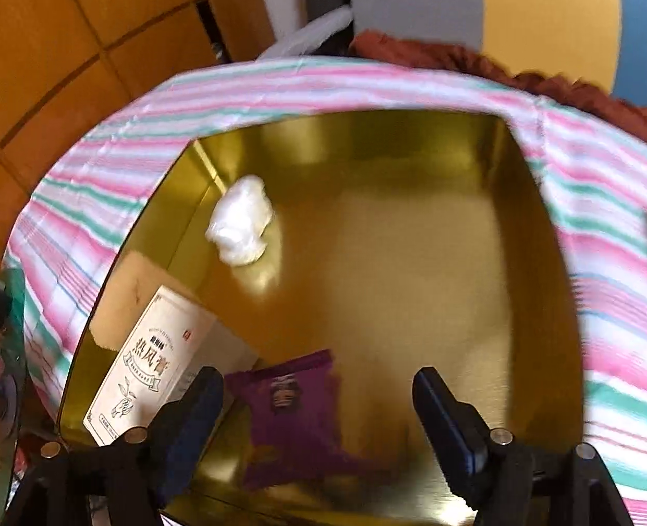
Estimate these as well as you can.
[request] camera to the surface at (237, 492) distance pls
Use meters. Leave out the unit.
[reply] 0.140
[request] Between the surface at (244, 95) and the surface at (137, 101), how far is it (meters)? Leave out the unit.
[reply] 0.389
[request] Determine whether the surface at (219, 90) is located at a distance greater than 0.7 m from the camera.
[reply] No
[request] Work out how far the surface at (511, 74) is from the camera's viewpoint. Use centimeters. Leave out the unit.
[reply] 34.1
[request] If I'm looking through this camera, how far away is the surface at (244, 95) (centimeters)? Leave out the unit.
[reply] 41.6
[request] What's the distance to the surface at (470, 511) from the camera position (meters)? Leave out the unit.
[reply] 0.112
